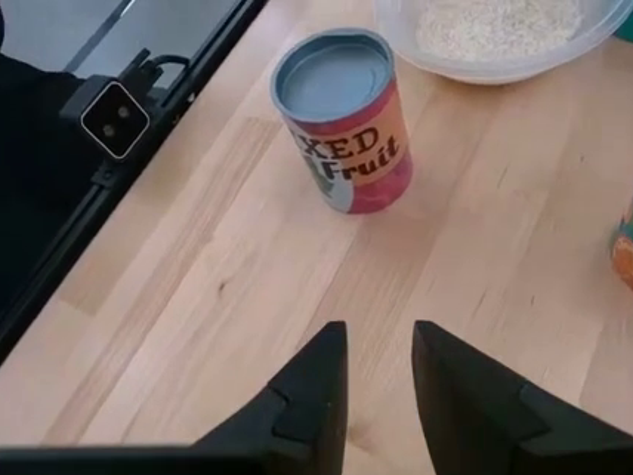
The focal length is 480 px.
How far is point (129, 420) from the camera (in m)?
0.28
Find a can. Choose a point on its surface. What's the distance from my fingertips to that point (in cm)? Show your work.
Where the fingertips would meet: at (387, 345), depth ≈ 10.9 cm
Can: at (336, 98), depth ≈ 23.8 cm
Ahead = object depth − fingertip depth = 23.8 − 10.9 = 12.9 cm
Right of the fingertips ≈ -1.3 cm
Down from the fingertips ≈ -10.1 cm
Total distance = √(ahead² + right² + down²) = √(12.9² + (-1.3)² + (-10.1)²) = 16.4 cm
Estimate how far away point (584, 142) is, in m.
0.28
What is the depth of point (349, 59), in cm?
24.7
